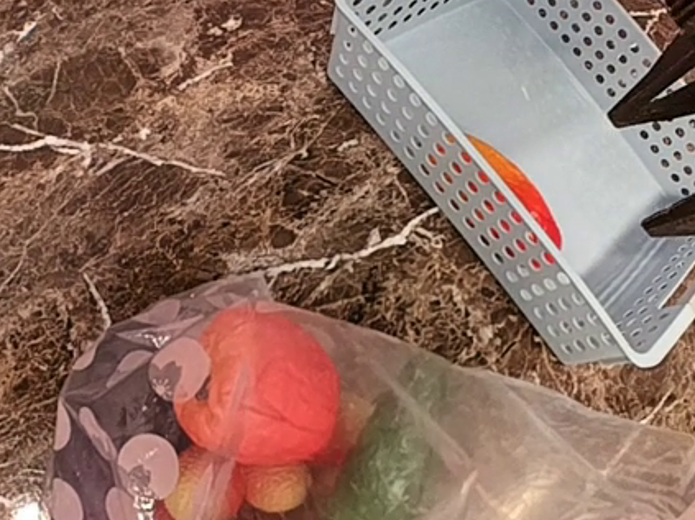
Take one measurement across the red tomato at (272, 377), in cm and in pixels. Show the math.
True span: about 5.9 cm
Edges: (235, 461), (296, 324)
Span in pixels = sqrt((296 - 235)^2 + (461 - 324)^2) = 150 px
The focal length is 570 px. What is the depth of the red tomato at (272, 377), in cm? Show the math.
Depth = focal length * true span / span in pixels = 570 * 5.9 / 150 = 22.4 cm
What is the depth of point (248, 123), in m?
0.348
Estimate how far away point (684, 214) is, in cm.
23.4
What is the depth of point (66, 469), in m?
0.222
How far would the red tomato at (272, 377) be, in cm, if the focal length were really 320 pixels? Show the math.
Depth = focal length * true span / span in pixels = 320 * 5.9 / 150 = 12.6 cm
